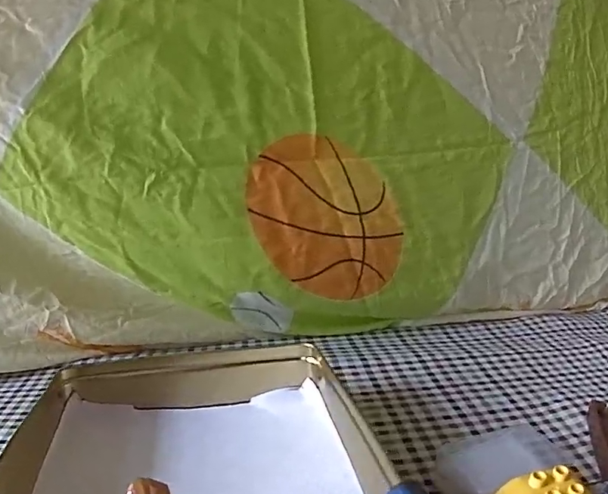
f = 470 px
<question>How far does the spot at pixel 550,378 lie from the point of view of this shot? In meters, please. Round it. Leave out the unit.</question>
<answer>0.39</answer>
<question>What's the camera's distance to the spot at pixel 256,394? In meters, please. Round it. Leave out the unit.</question>
<answer>0.34</answer>
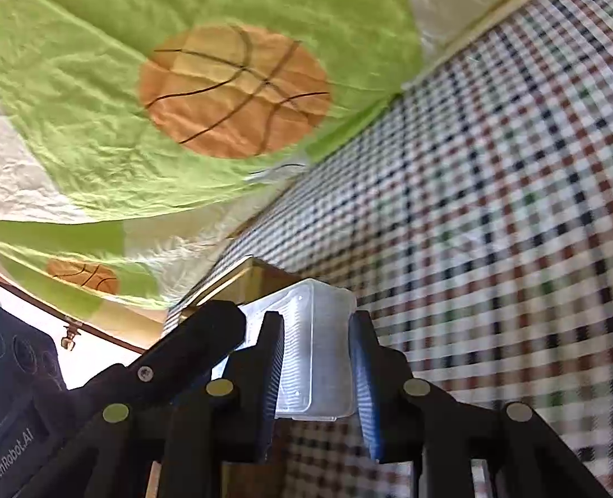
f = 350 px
<question>How far does the spot at pixel 153,331 lie from the point of view of this shot? In meters, please. Round it. Leave out the unit.</question>
<answer>0.79</answer>
<question>What's the camera's distance to the spot at pixel 402,115? In meters, please. Round it. Leave out the unit.</question>
<answer>0.28</answer>
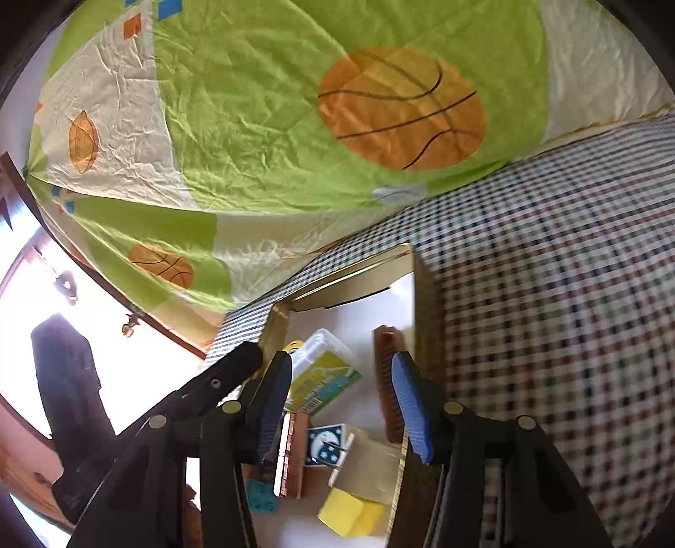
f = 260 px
<question>How far does the spot at pixel 154,336 lie from the point of view of this shot? In meters, please. Round it. Leave out the unit.</question>
<answer>0.66</answer>
<question>What's the camera's distance to the spot at pixel 324,142? In meters, please. Round it. Leave out the unit.</question>
<answer>0.25</answer>
